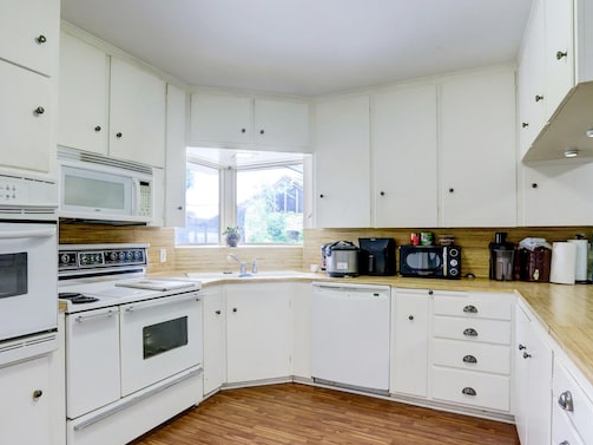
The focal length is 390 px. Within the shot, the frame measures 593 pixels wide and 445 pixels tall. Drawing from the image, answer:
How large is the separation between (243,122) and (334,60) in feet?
2.98

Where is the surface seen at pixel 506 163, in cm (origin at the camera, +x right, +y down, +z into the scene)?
(147, -41, 289)

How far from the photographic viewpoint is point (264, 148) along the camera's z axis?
3314mm

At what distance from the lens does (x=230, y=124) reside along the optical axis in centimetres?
323

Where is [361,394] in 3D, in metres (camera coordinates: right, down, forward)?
(0.48, 1.29, 2.91)

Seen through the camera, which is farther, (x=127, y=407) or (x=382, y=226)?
(x=382, y=226)

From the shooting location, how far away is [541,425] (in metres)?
1.55

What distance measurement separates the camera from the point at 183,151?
3.05 m

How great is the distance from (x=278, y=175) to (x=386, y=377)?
2.01 metres

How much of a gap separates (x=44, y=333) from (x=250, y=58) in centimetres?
213

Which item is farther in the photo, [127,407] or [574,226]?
[574,226]

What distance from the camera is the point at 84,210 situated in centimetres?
214

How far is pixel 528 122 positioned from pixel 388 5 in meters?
1.07

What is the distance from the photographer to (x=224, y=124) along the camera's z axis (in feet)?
10.5

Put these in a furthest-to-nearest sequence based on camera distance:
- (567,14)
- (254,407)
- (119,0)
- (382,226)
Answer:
1. (382,226)
2. (254,407)
3. (119,0)
4. (567,14)

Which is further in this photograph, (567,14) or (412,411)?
(412,411)

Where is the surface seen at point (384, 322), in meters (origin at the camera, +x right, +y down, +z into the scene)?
(0.63, 0.72, 2.82)

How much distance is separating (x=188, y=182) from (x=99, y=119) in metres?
1.22

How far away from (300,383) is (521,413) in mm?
1540

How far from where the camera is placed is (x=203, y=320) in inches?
106

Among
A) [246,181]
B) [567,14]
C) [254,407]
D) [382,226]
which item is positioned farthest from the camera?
[246,181]

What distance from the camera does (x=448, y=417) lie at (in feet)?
8.57

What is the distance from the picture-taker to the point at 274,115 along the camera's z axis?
336 centimetres
